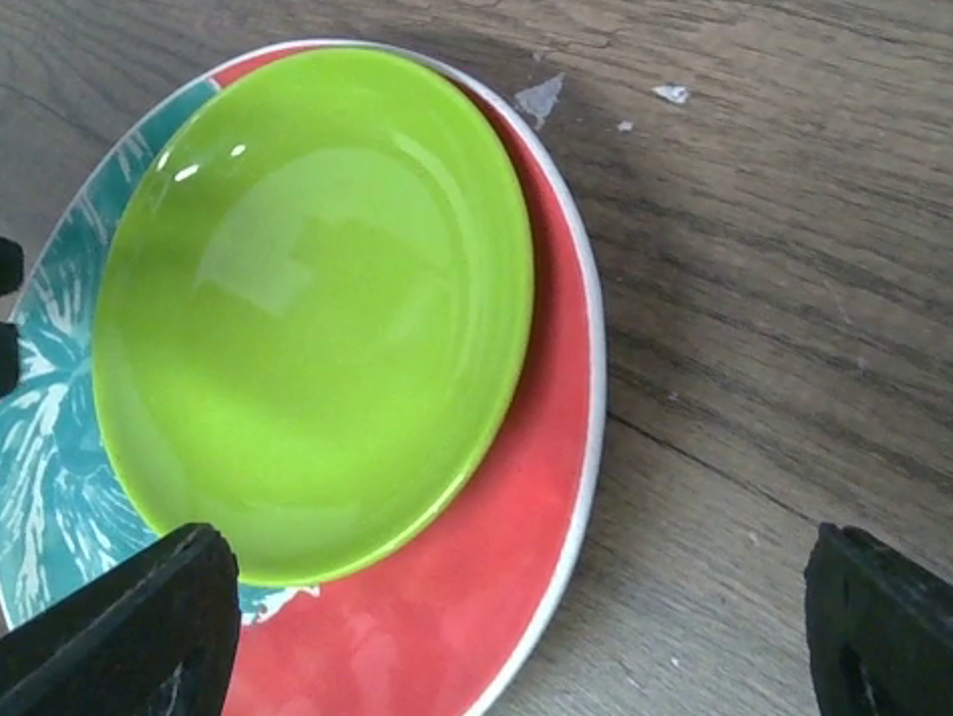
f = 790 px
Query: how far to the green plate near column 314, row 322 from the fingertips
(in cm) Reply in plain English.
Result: That's about 15.2 centimetres.
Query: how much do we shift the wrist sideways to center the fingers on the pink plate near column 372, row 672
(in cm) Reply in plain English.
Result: Around 3.7 centimetres to the left.
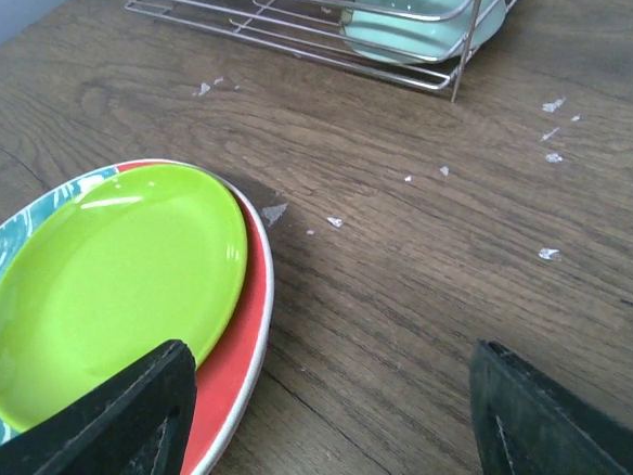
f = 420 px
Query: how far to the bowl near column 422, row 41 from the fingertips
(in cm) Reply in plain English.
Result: That's about 23.6 centimetres.
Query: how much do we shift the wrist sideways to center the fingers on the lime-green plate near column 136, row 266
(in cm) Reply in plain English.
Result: Around 11.2 centimetres to the left.
